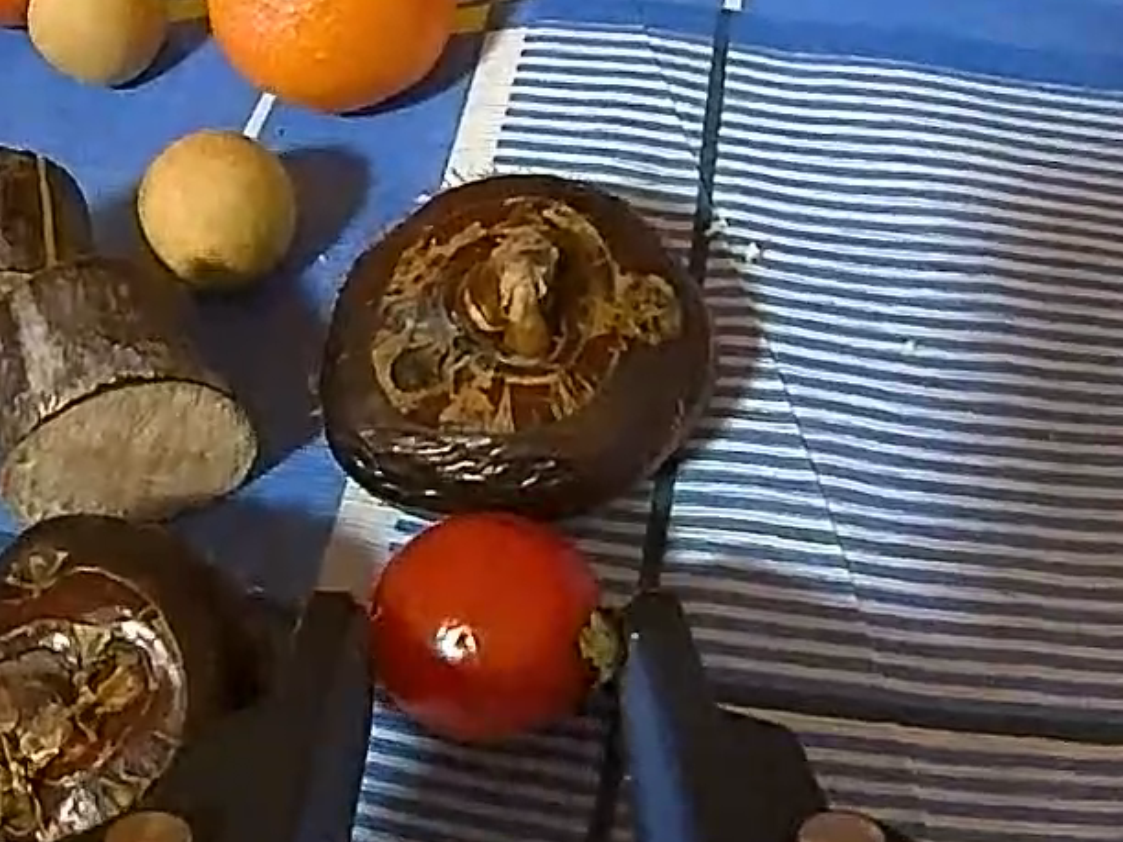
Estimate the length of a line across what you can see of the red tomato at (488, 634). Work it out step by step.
True size ≈ 2.4 cm
Opposite edges: (443, 522), (527, 731)
Apparent size = √((527 - 443)² + (731 - 522)²) = 225 px
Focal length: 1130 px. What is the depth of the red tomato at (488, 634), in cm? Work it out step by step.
Distance = focal length · true size / apparent size = 1130 · 2.4 / 225 = 12.1 cm
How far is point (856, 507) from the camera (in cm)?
13.4
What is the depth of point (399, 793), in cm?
12.2
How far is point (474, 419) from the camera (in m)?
0.126
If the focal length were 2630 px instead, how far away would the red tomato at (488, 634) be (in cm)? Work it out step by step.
Distance = focal length · true size / apparent size = 2630 · 2.4 / 225 = 28.1 cm
